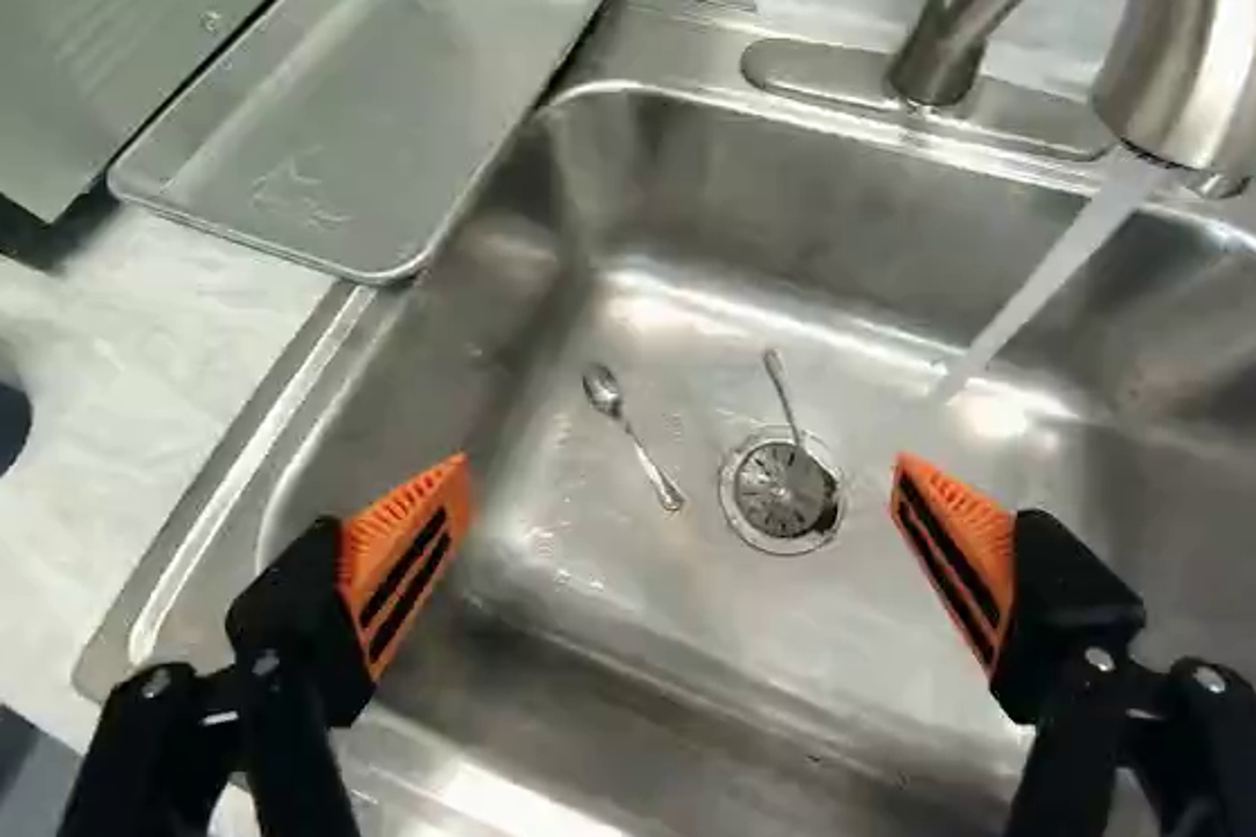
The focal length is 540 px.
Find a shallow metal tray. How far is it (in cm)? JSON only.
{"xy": [334, 140], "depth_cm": 36.9}
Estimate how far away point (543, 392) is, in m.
0.493
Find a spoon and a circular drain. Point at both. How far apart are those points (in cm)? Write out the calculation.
Spoon: at (599, 383), depth ≈ 50.2 cm
Circular drain: at (779, 491), depth ≈ 48.0 cm
Offset across the image ≈ 19.0 cm
Depth offset = 50.2 − 48.0 = 2.2 cm
Total distance = √(offset across the image² + depth offset²) = √(19.0² + 2.2²) = 19.1 cm
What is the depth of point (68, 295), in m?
0.322
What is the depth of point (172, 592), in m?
0.252
